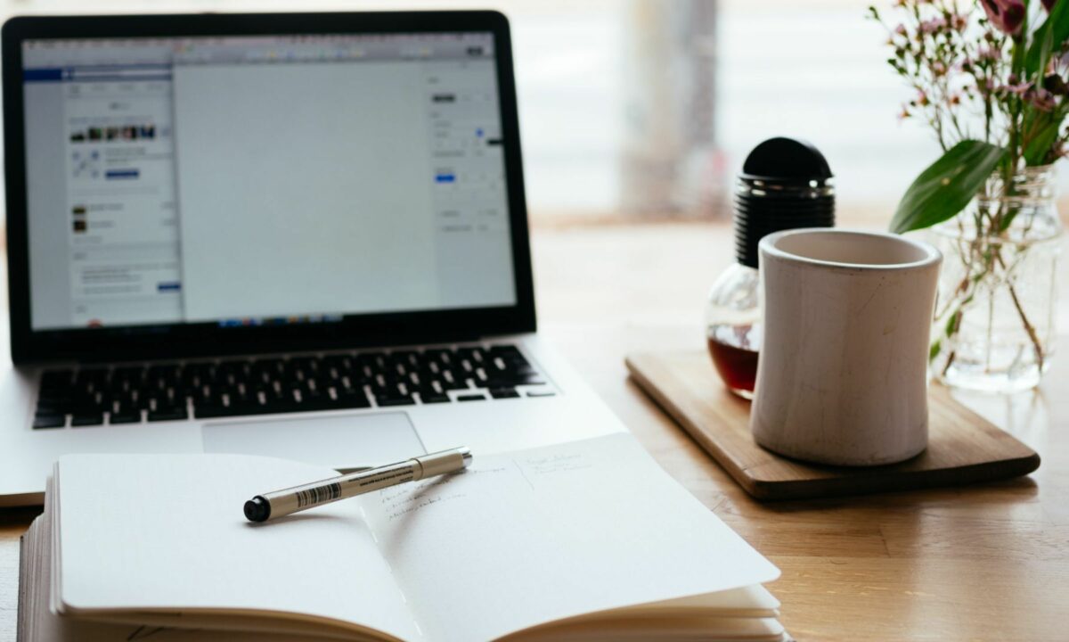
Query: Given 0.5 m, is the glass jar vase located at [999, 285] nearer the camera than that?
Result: No.
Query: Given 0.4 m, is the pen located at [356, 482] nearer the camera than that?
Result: No.
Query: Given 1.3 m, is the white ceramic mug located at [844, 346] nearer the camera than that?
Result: Yes.
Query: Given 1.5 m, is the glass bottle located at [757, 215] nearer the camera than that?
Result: Yes.
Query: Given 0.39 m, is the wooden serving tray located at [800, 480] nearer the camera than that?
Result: No.
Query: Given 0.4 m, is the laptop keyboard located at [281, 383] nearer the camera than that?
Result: No.
